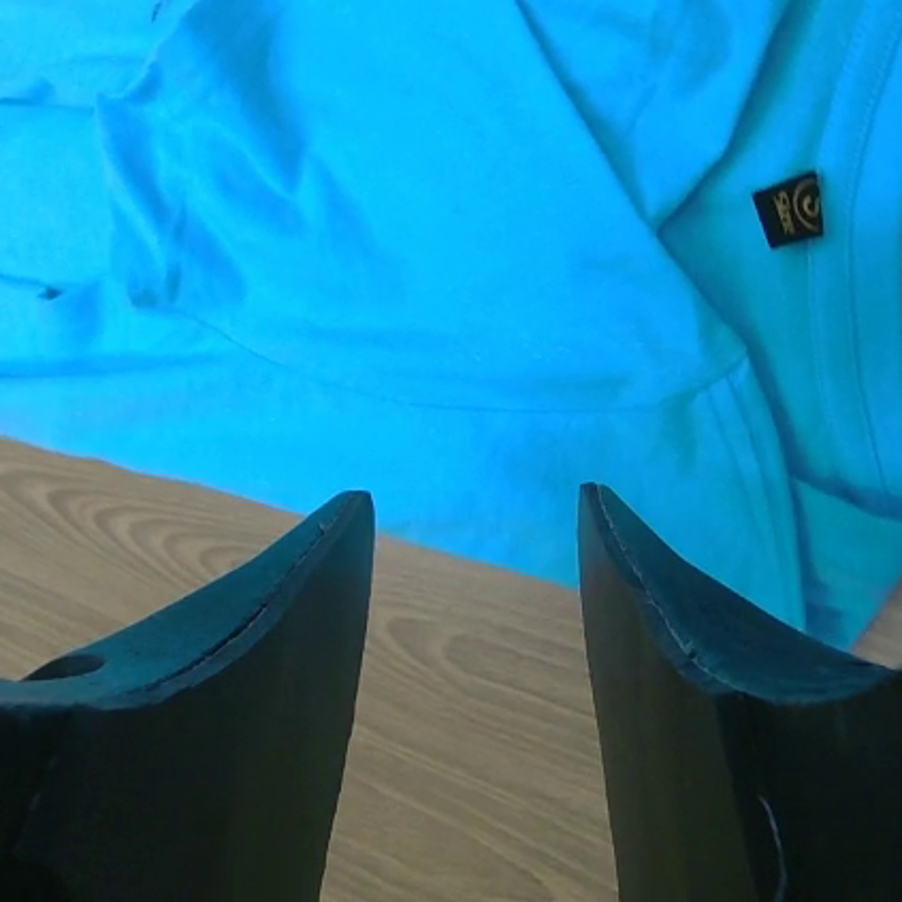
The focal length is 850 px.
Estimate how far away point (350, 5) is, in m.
0.26
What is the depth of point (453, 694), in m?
0.29
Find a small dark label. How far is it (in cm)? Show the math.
Position in the image: (790, 205)
Edges: (761, 219), (820, 202)
Span in the image = √((820 − 761)² + (219 − 202)²) = 61 px
Real span ≈ 1.5 cm
Depth = focal length × real span ÷ span in the image = 850 × 1.5 ÷ 61 = 20.9 cm
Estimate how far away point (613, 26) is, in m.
0.23
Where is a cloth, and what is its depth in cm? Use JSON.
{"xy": [282, 195], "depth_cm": 28.0}
